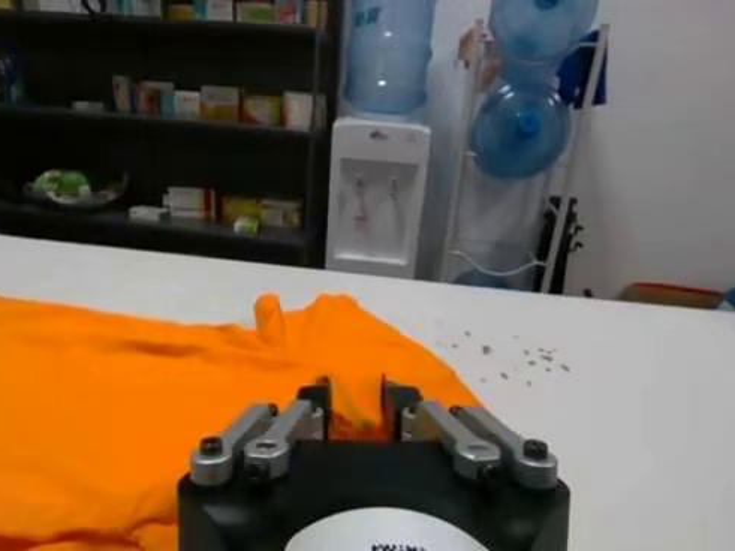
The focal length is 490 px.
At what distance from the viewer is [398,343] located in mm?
451

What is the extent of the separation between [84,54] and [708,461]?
221.8 centimetres

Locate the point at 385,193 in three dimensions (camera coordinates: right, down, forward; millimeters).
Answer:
(53, -254, 1557)

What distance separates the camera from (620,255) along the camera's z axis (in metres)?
1.908

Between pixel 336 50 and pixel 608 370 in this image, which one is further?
pixel 336 50

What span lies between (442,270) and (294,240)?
1.772ft

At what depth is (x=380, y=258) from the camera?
163.8cm

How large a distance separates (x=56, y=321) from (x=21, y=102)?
1.782 meters

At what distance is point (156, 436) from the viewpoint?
0.323 metres

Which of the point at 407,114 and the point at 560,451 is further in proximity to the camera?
the point at 407,114

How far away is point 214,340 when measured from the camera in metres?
0.430

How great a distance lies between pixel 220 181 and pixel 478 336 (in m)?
1.634

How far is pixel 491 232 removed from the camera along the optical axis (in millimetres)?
1933

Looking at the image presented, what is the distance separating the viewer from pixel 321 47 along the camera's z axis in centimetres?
168.7

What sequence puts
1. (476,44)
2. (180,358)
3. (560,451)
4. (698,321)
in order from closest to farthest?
1. (560,451)
2. (180,358)
3. (698,321)
4. (476,44)

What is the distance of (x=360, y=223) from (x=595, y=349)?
1.162 metres

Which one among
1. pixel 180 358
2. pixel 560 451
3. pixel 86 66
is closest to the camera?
pixel 560 451

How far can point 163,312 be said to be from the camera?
0.483 m

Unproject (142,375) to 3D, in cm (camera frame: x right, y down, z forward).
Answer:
(-18.0, 8.0, 38.1)

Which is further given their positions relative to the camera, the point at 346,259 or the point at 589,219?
the point at 589,219

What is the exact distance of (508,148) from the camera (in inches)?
55.39

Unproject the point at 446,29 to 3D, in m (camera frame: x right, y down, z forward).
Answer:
(0.259, -0.813, 1.661)

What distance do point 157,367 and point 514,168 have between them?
4.217 ft
